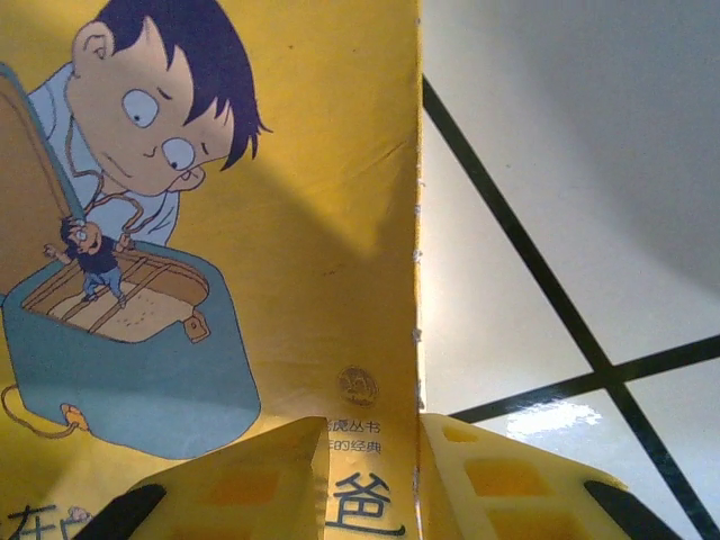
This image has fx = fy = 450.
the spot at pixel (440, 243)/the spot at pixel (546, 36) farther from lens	The spot at pixel (440, 243).
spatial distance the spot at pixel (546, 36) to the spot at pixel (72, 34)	4 inches.
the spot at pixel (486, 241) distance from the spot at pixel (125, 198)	3 inches.
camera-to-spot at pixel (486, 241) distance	4 inches.
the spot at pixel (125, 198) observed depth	4 inches.
